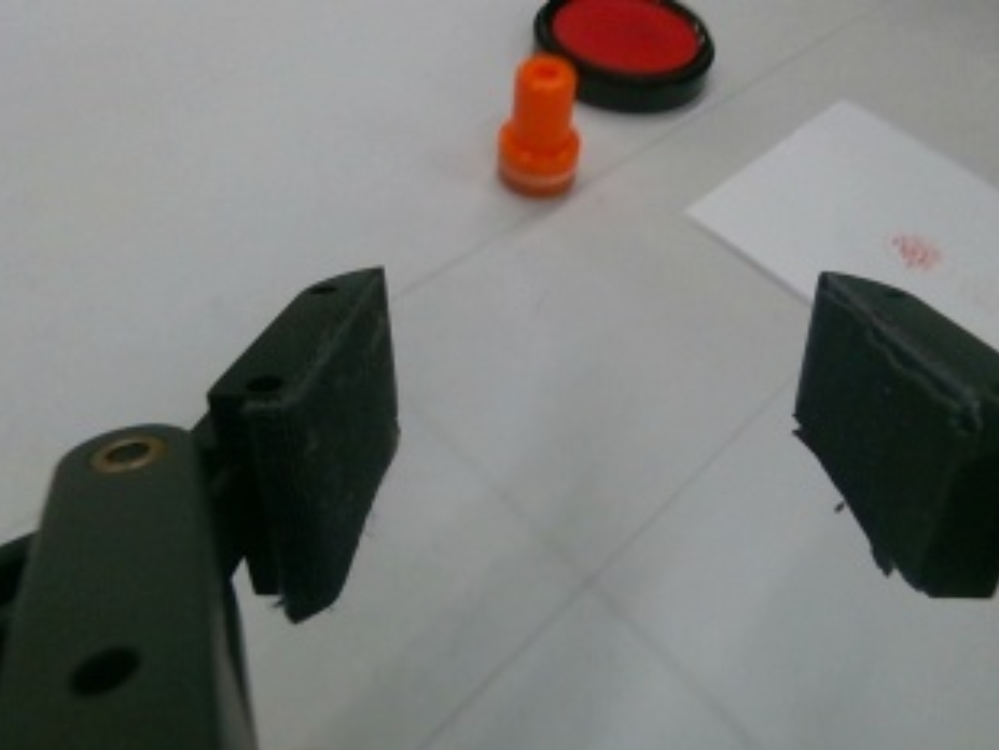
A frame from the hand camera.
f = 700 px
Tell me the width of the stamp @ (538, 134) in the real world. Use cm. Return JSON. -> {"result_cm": 2.0}
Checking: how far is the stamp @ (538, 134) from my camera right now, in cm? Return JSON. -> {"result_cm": 20.7}
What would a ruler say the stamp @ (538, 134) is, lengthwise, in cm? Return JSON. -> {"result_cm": 4.0}
